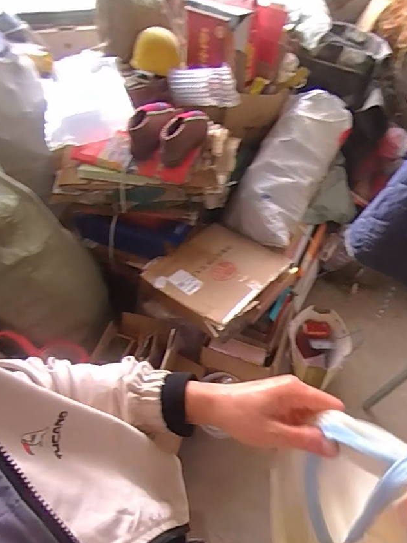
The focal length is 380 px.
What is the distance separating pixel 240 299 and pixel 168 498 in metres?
0.93

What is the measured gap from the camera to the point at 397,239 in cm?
115.7

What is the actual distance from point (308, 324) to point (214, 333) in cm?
56.8

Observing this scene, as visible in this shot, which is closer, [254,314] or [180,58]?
[254,314]

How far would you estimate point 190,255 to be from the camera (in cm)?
150.5

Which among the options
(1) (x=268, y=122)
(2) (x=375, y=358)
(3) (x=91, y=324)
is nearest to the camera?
(3) (x=91, y=324)

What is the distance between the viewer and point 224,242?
1533 mm

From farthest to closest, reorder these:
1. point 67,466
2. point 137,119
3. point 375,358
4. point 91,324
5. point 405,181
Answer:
point 375,358
point 91,324
point 137,119
point 405,181
point 67,466

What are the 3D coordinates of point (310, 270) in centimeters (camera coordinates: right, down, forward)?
(50.1, -0.4, 177.7)

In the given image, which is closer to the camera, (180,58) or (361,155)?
(180,58)

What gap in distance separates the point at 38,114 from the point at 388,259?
4.340ft

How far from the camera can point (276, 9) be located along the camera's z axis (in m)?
1.50

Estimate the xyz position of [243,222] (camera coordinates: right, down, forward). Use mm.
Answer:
(164, -200, 1550)

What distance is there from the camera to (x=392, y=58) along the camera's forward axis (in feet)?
5.61

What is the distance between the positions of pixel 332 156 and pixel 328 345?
83.0 cm

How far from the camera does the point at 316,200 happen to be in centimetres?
172.8

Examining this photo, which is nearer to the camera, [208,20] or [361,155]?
[208,20]

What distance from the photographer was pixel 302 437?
35.2cm

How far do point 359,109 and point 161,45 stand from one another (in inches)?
36.84

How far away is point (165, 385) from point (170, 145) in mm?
1059

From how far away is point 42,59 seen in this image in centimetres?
145.8

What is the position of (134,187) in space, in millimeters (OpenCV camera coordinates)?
(-255, -309, 1399)

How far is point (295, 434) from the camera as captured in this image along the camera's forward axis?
0.35 m
